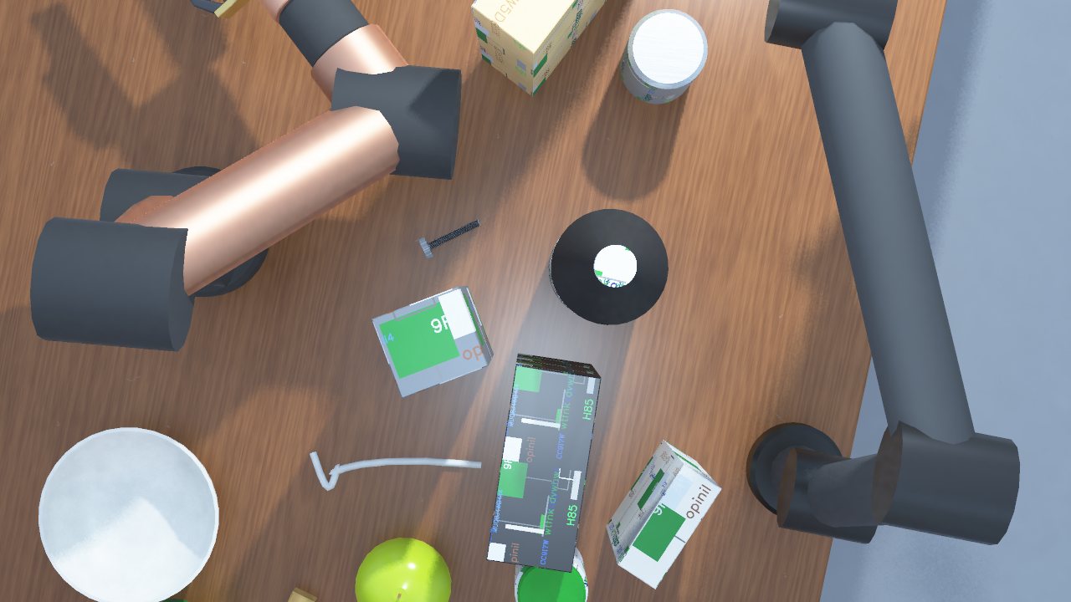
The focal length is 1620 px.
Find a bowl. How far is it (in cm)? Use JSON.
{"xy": [128, 516], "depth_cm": 145.1}
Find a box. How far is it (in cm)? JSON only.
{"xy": [660, 513], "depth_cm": 125.8}
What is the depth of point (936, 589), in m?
2.145
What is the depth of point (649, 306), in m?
1.217
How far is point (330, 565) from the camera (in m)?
1.456
